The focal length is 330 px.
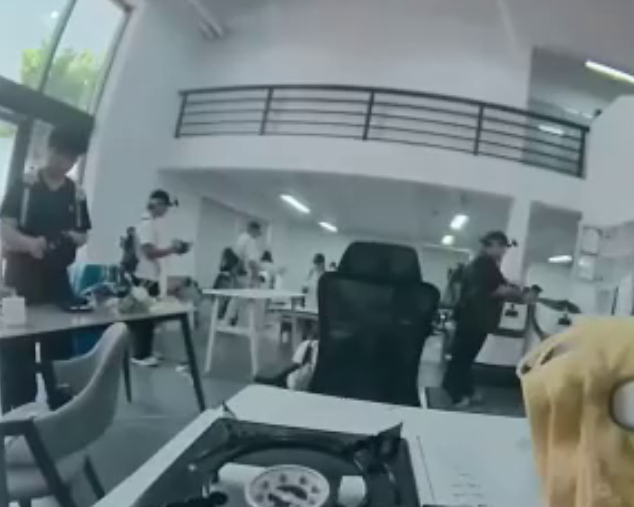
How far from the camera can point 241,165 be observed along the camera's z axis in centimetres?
520.9

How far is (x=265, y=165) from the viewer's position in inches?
200.27

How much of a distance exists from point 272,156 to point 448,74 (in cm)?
273.3

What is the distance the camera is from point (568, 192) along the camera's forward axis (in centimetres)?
372.3

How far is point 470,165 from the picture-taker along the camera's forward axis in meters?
4.207

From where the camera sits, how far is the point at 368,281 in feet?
4.657

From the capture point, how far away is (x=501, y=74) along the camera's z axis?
4285 mm

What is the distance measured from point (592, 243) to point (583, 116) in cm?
275.7

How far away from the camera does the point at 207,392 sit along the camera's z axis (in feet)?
8.612

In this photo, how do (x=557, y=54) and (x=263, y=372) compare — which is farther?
(x=557, y=54)

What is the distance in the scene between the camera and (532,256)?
13.044ft

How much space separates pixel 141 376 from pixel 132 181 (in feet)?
10.758

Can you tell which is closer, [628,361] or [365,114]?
[628,361]

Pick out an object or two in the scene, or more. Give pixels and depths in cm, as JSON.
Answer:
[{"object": "black office chair", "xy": [377, 319], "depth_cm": 137.4}]

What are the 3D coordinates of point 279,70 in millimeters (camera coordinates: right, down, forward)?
(-675, -2826, 5286)

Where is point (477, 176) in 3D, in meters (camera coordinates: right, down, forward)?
(2.031, -1.098, 4.160)

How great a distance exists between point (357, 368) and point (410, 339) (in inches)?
10.16

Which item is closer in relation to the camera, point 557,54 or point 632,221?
point 632,221
